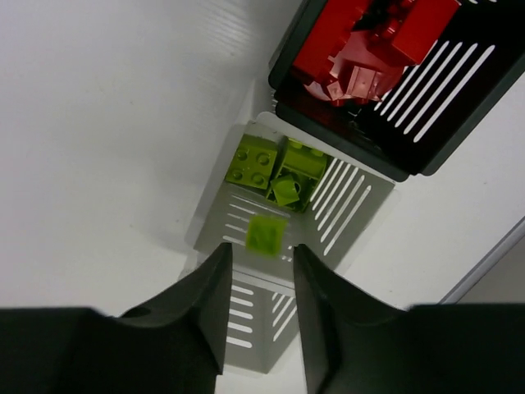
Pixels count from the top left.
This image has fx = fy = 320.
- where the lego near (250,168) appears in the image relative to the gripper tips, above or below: above
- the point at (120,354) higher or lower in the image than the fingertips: lower
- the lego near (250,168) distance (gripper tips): 10 cm
